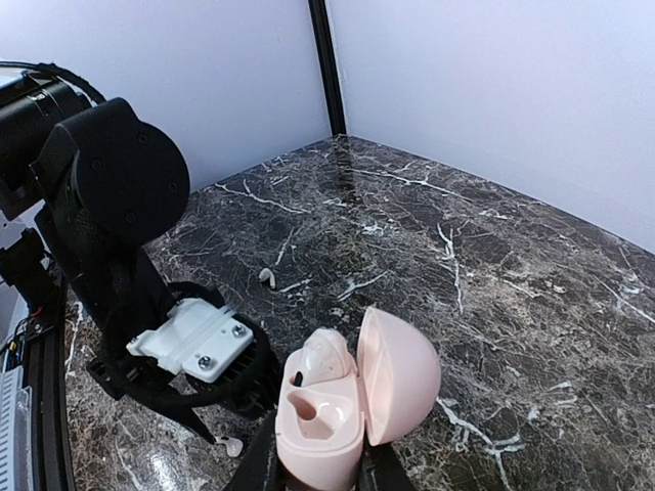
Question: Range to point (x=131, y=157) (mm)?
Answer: 136 millimeters

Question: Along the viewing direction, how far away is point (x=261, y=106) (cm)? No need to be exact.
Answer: 78 centimeters

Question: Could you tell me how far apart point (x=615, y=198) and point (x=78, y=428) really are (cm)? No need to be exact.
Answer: 75 centimeters

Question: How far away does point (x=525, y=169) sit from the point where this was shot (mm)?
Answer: 509 millimeters

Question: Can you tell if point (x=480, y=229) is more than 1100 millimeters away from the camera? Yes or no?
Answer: no

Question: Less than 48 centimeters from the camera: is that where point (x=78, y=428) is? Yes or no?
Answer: yes

